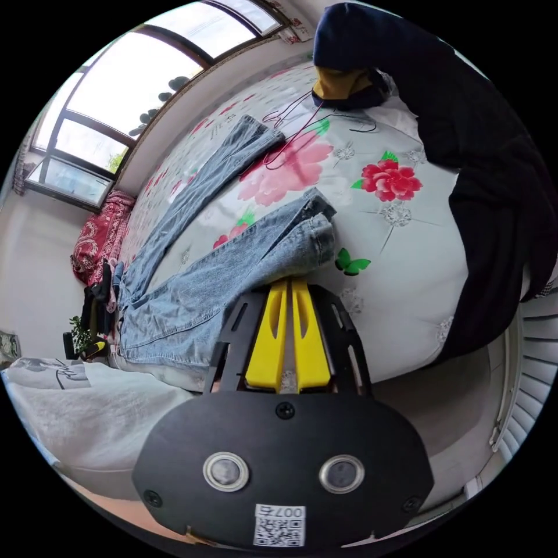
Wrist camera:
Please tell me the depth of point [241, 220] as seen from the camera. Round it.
around 0.24 meters

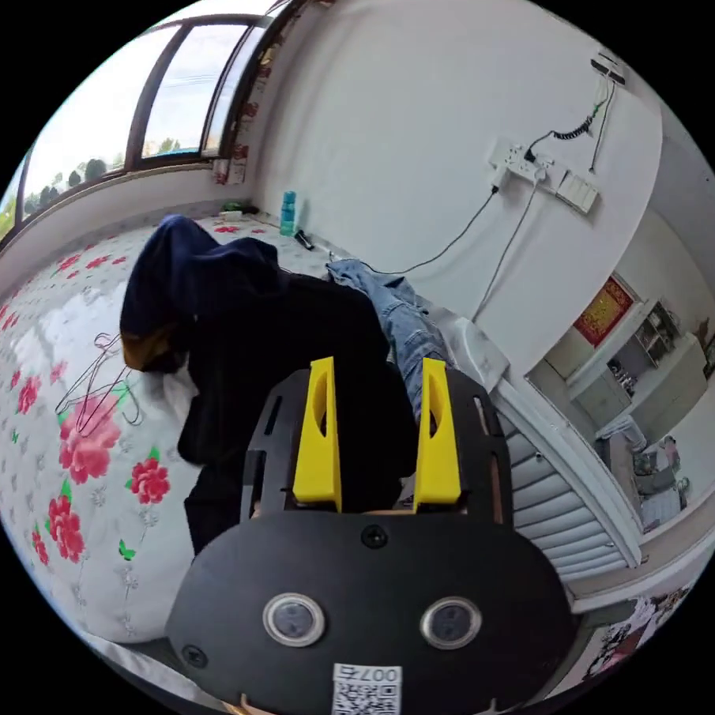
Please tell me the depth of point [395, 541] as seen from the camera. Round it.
around 0.04 meters

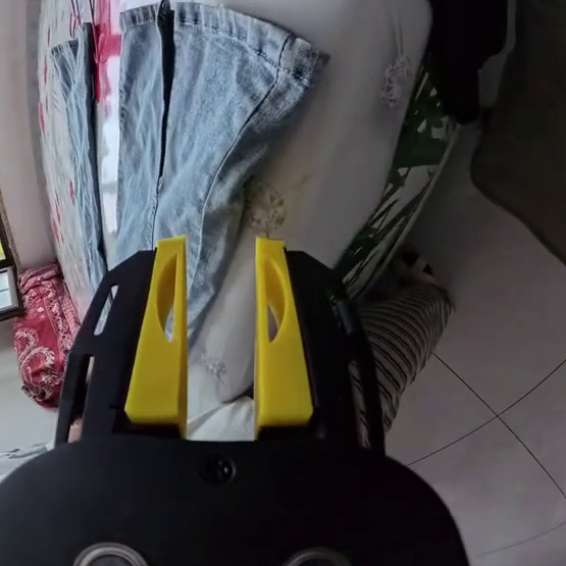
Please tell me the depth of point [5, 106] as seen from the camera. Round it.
around 0.84 meters

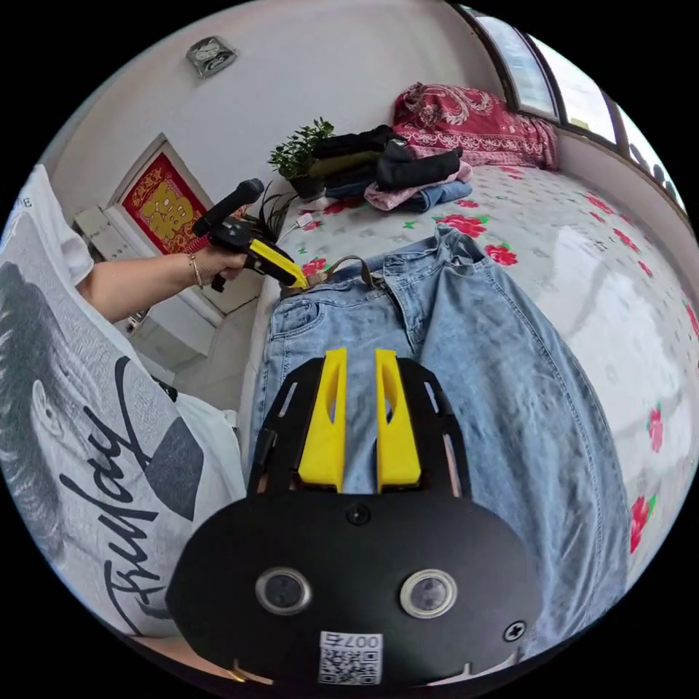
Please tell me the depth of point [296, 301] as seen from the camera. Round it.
around 0.33 meters

